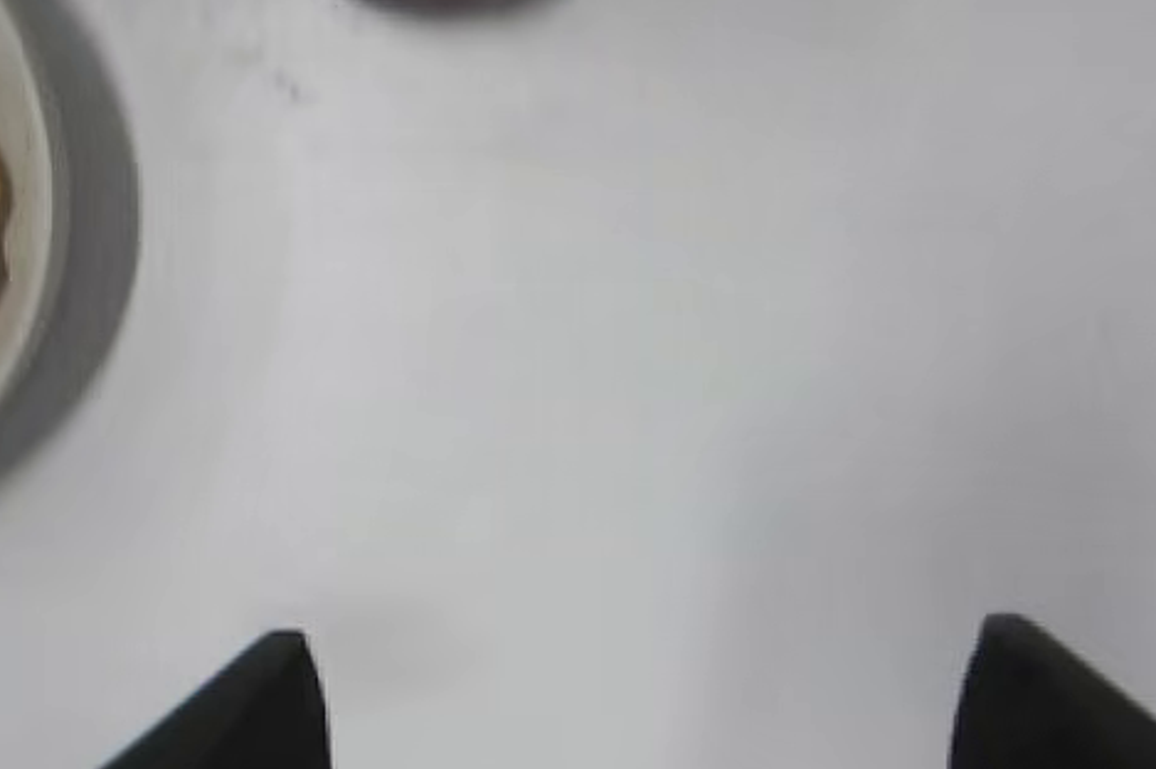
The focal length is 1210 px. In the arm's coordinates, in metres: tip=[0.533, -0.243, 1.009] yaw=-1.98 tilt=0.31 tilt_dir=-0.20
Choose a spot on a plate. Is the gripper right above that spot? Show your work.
Plate: pixel (20, 250)
Where the gripper would land: (684, 463)
Offset right in the image ~ -0.172 m
Offset up in the image ~ 0.058 m
Image right, in the arm's axes = (cos(yaw), sin(yaw)) = (cos(-1.98), sin(-1.98)) = (-0.398, -0.917)
Image up, in the arm's axes = (-sin(yaw), cos(yaw)) = (0.917, -0.398)
Move = offset right * image right + offset up * image up = -0.172 * (-0.398, -0.917) + 0.058 * (0.917, -0.398) = (0.122, 0.135) m
New position = tip + move = (0.533, -0.243) + (0.122, 0.135) = (0.655, -0.108) m
Distance to move = sqrt(0.122**2 + 0.135**2) = 0.182 m
Lined up (within 0.02 m)? 0.182 >= 0.02, so no
